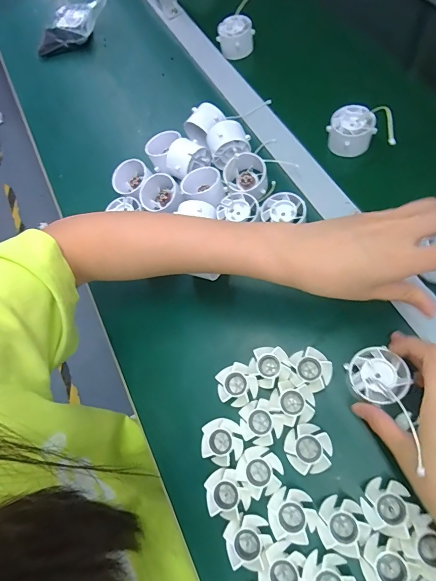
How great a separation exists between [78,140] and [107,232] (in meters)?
0.422

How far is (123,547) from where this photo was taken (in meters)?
0.301

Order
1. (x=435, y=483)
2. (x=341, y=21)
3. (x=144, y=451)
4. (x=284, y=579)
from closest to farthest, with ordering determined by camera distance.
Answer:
(x=435, y=483), (x=284, y=579), (x=144, y=451), (x=341, y=21)

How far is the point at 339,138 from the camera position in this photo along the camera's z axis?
0.430 m

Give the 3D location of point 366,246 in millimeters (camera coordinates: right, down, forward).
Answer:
(110, -33, 256)

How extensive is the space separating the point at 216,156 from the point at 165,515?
0.424 m

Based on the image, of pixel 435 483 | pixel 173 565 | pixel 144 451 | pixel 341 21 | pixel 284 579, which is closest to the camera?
pixel 435 483

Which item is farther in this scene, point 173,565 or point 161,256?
point 173,565

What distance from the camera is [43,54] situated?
2.070 ft

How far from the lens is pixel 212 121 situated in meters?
0.441

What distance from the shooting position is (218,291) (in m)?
0.407

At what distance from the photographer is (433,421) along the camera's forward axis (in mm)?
241

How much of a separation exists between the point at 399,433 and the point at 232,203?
0.284 meters

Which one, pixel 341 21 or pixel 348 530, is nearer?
pixel 348 530

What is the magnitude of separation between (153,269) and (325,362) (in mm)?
189

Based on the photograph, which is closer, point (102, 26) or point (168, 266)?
point (168, 266)

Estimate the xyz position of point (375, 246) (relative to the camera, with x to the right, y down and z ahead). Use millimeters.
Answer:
(115, -32, 254)

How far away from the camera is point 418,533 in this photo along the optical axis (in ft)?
0.932

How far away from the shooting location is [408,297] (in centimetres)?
28.0

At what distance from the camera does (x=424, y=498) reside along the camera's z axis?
0.787 ft

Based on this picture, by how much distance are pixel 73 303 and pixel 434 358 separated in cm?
30.2

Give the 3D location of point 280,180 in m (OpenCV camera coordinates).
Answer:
(0.079, -0.139, 0.437)

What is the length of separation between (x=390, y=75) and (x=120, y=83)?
1.663ft
